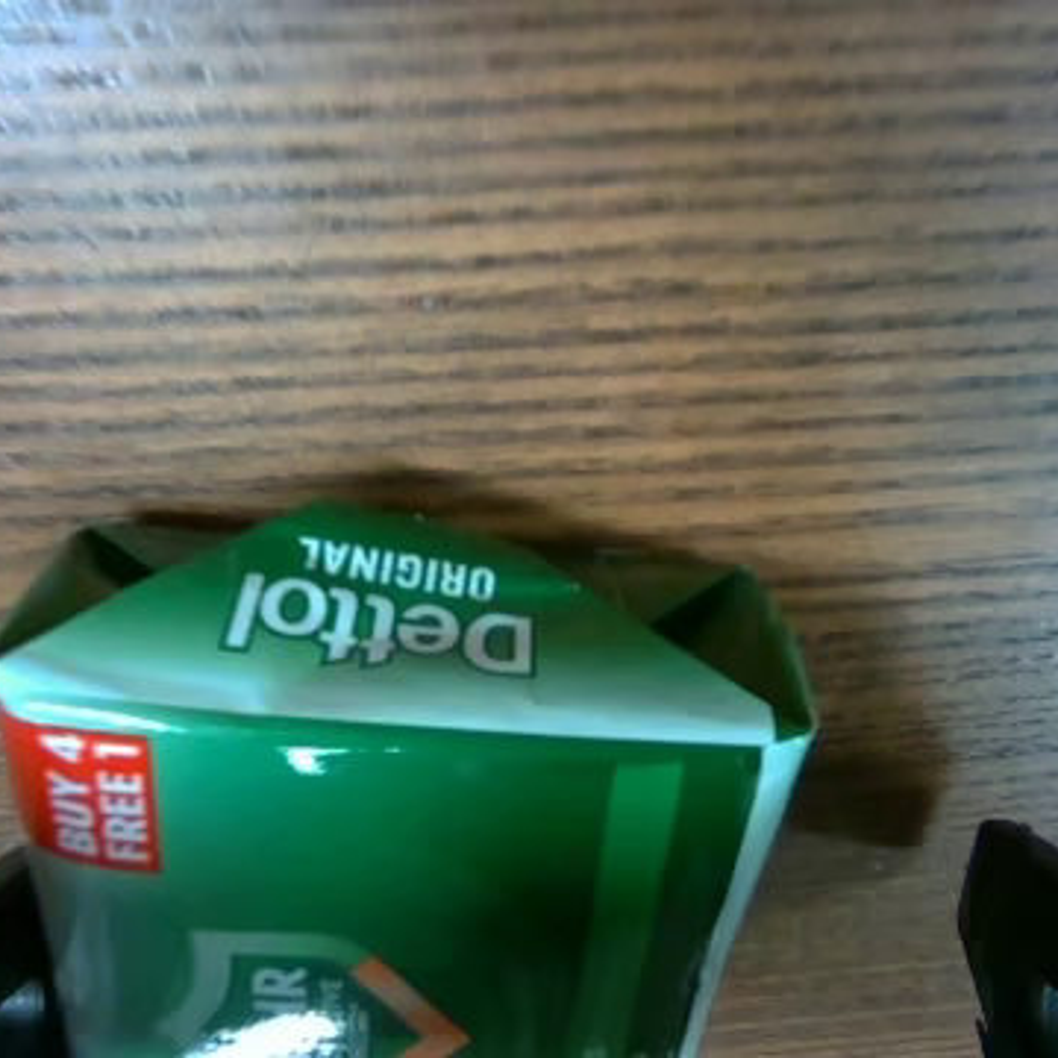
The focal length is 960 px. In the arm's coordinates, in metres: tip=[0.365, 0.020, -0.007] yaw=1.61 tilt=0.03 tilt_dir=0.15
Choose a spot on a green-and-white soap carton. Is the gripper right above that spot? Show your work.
Green-and-white soap carton: pixel (407, 750)
Spot straight below the gripper: (537, 826)
Offset right in the image ≈ -0.009 m
Offset up in the image ≈ 0.033 m
Image right, in the arm's axes = (cos(yaw), sin(yaw)) = (cos(1.61), sin(1.61)) = (-0.039, 0.999)
Image up, in the arm's axes = (-sin(yaw), cos(yaw)) = (-0.999, -0.039)
Move = offset right × image right + offset up × image up = -0.009 × (-0.039, 0.999) + 0.033 × (-0.999, -0.039) = (-0.033, -0.010) m
New position = tip + move = (0.365, 0.020) + (-0.033, -0.010) = (0.332, 0.010) m
Length of the move = √((-0.033)² + (-0.010)²) = 0.034 m
Lined up (within 0.02 m)? 0.034 ≥ 0.02, so no
